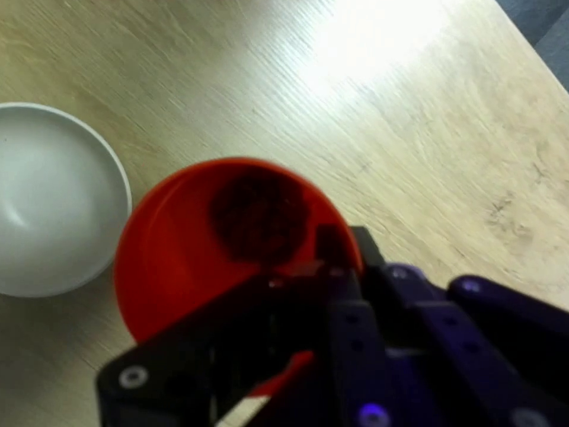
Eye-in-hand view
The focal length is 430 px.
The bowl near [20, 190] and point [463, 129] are 0.411 meters apart.
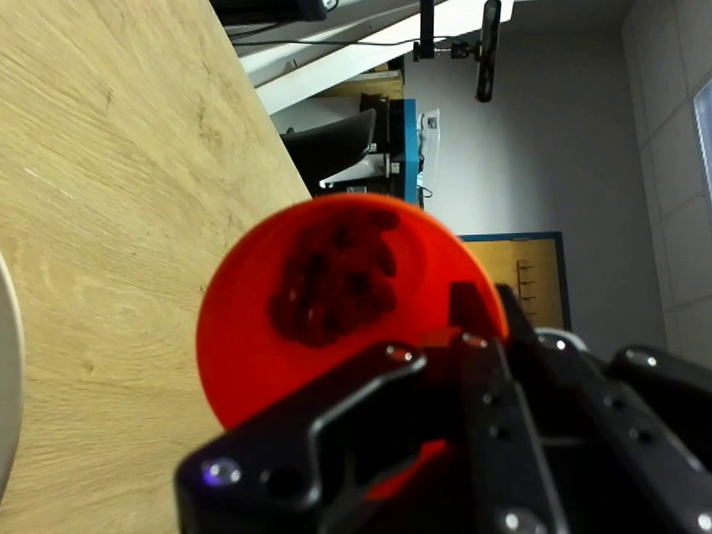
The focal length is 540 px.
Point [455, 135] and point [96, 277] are 4.450 meters apart.
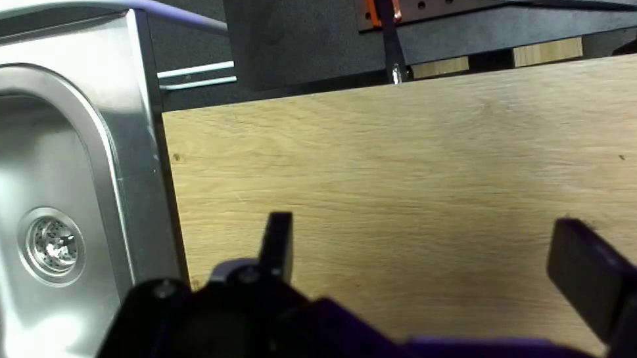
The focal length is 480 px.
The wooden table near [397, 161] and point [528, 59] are 0.175 meters apart.
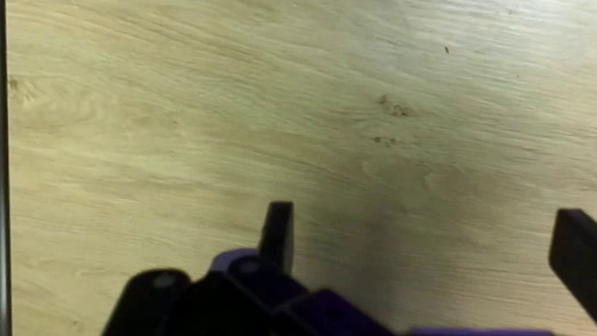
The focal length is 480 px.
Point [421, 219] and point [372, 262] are 0.053 meters apart.
